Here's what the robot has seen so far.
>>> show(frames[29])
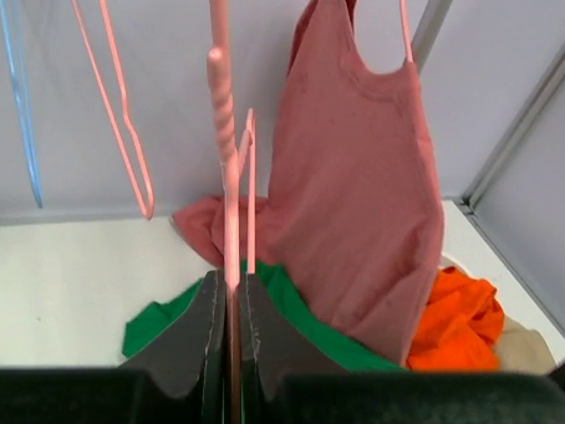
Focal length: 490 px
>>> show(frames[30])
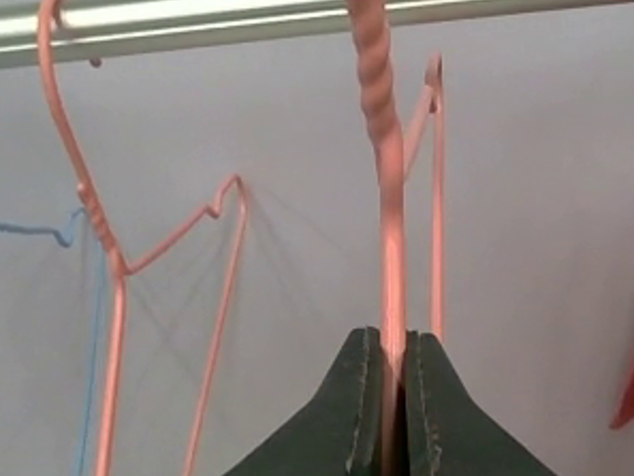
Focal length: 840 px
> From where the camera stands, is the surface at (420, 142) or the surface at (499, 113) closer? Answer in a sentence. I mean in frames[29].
In the comparison between the surface at (420, 142) and the surface at (499, 113), the closer to the camera is the surface at (420, 142).
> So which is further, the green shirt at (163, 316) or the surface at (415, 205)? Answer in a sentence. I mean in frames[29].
In terms of distance to the camera, between the green shirt at (163, 316) and the surface at (415, 205) the larger belongs to the surface at (415, 205).
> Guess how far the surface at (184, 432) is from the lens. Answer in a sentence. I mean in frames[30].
As far as I can tell, the surface at (184, 432) is 63 cm from the camera.
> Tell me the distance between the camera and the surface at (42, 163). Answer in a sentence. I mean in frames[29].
The camera is separated from the surface at (42, 163) by 71 cm.
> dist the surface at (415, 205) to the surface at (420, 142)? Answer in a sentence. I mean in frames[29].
The estimated distance from the surface at (420, 142) to the surface at (415, 205) is 6 cm.
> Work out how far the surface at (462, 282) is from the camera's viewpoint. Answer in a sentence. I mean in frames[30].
The surface at (462, 282) has a depth from the camera of 57 cm.
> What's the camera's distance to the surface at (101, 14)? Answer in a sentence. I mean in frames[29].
The camera sees the surface at (101, 14) at a depth of 59 cm.
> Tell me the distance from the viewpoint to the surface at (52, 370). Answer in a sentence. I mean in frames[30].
The z-distance from the camera to the surface at (52, 370) is 60 cm.
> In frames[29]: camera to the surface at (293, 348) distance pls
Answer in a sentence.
From where the picture was taken, the surface at (293, 348) is about 9 cm away.
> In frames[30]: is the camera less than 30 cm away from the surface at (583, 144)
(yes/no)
no
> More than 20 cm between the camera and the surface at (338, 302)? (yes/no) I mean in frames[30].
yes
